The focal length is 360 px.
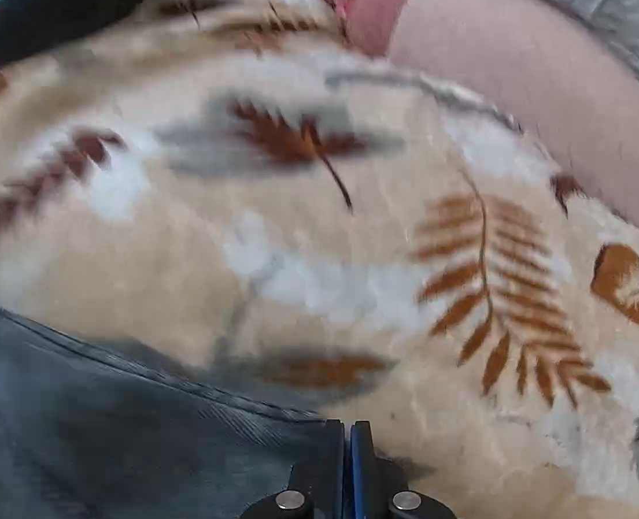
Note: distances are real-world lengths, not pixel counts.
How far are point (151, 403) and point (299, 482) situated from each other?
2.90 inches

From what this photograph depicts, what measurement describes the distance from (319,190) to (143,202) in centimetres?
10.8

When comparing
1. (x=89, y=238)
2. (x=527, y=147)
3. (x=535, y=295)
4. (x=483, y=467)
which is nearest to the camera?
(x=483, y=467)

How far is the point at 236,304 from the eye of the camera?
0.539ft

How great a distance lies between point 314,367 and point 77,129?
0.263 metres

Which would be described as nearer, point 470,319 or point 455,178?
point 470,319

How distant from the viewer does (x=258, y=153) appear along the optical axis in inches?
9.19

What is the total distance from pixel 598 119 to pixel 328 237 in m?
0.393

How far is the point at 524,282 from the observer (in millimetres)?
207

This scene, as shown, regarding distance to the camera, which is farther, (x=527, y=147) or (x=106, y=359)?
(x=527, y=147)

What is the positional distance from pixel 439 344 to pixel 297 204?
113 millimetres

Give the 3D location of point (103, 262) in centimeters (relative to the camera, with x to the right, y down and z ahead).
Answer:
(-11.5, -0.4, 16.6)

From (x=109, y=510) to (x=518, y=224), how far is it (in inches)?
11.89

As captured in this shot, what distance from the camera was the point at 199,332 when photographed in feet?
0.501

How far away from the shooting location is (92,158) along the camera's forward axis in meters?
0.211

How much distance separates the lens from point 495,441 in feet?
0.452

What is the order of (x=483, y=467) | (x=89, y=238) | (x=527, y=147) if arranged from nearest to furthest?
1. (x=483, y=467)
2. (x=89, y=238)
3. (x=527, y=147)

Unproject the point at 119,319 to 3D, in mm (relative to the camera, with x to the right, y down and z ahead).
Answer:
(-96, 24, 149)

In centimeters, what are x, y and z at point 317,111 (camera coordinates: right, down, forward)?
(-0.3, -12.4, 27.9)

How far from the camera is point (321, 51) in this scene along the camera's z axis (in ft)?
1.237

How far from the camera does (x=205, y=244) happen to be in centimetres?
18.2

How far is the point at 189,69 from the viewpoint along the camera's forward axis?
298mm

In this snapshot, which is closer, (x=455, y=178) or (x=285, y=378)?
(x=285, y=378)
